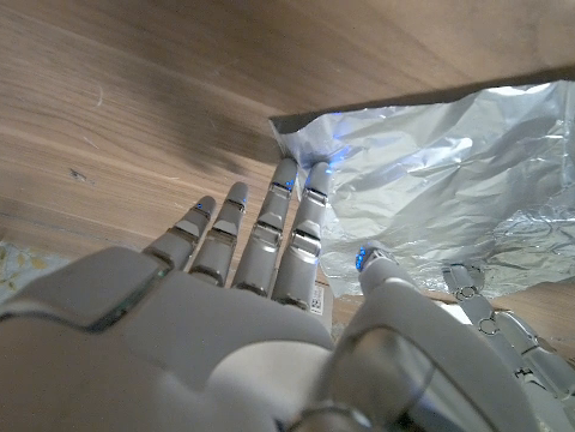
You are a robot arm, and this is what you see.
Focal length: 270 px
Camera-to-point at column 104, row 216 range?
Approximately 326 mm.
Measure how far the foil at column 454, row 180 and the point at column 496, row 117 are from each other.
Approximately 51 mm.
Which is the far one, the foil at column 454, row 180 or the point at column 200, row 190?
The point at column 200, row 190.
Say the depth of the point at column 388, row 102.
Approximately 137 mm.
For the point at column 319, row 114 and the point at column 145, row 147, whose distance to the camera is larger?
The point at column 145, row 147.
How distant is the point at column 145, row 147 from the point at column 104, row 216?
Approximately 194 mm.
